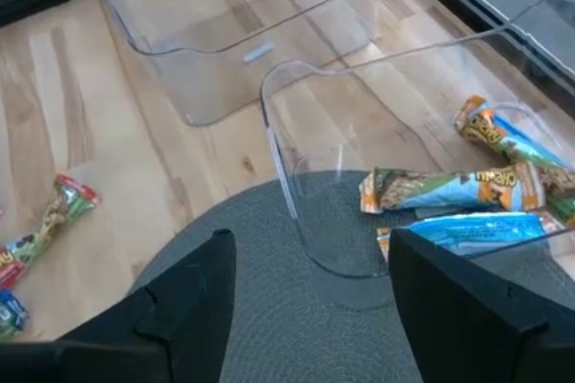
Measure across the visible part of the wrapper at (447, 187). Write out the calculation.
Actual size ~ 13.4 cm
Endpoints: (360, 189), (542, 185)
Size in pixels = sqrt((542 - 360)**2 + (189 - 185)**2) = 182 px
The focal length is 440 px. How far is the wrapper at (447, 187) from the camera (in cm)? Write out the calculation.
Distance from the camera = focal length * actual size / size in pixels = 440 * 13.4 / 182 = 32.4 cm
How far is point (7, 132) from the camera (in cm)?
46.6
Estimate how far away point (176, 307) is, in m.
0.067
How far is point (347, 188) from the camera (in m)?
0.375
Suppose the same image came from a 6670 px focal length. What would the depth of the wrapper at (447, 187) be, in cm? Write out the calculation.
Distance from the camera = focal length * actual size / size in pixels = 6670 * 13.4 / 182 = 491.1 cm
